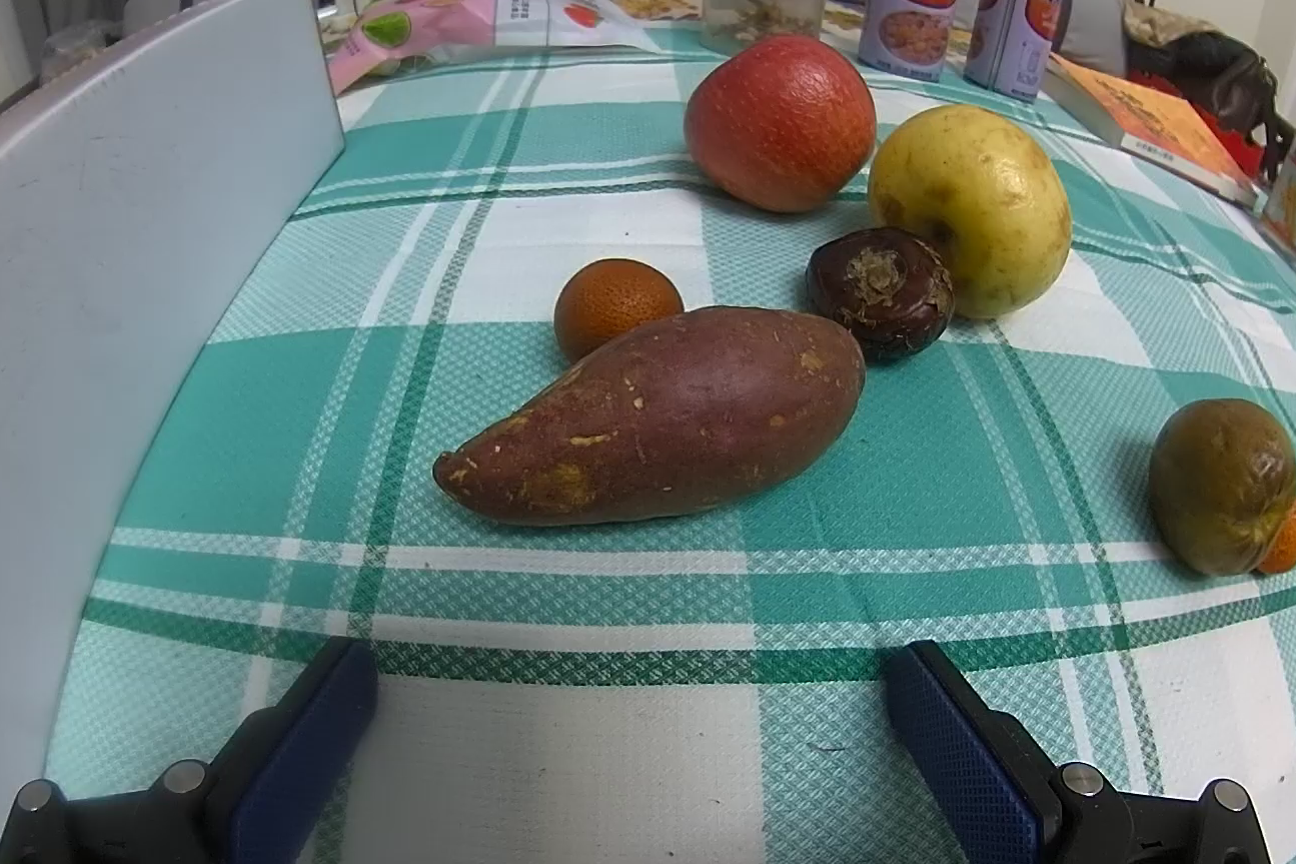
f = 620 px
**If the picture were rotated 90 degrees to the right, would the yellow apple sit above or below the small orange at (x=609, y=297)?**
Below

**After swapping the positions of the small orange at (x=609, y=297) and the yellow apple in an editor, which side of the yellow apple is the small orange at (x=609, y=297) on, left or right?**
Right

